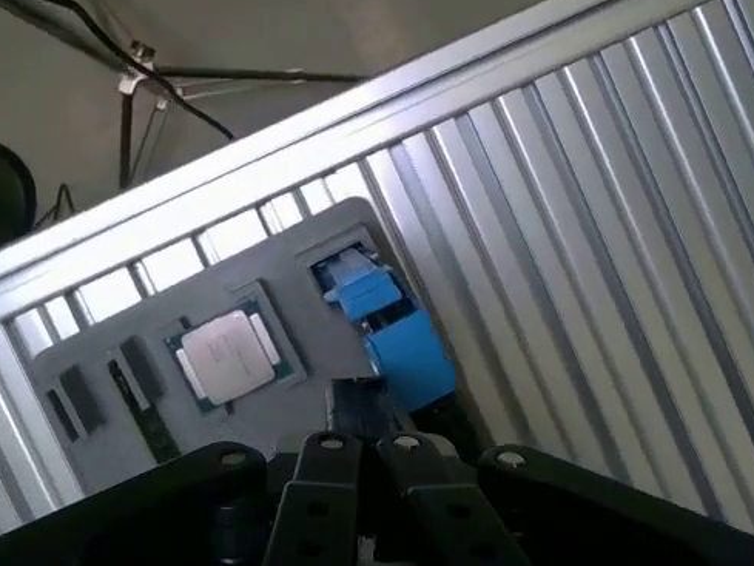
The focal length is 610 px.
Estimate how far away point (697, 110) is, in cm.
34.3
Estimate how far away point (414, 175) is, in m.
0.343
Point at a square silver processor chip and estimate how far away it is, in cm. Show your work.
Location: (222, 357)
Edge pixels: (187, 378), (267, 337)
Size in the image = √((267 − 187)² + (378 − 337)²) = 90 px
Physical size ≈ 4.7 cm
Depth = focal length × physical size ÷ size in the image = 610 × 4.7 ÷ 90 = 31.9 cm
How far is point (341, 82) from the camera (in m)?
1.165
